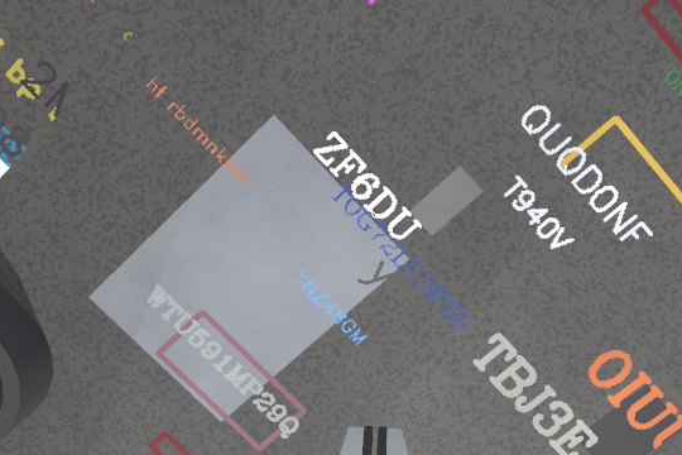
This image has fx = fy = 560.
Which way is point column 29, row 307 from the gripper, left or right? left
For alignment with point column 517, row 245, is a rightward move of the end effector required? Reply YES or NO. YES
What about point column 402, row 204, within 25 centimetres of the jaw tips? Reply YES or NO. YES
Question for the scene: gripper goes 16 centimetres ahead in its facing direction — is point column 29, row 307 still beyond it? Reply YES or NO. NO
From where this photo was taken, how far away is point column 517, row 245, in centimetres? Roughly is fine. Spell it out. nineteen centimetres
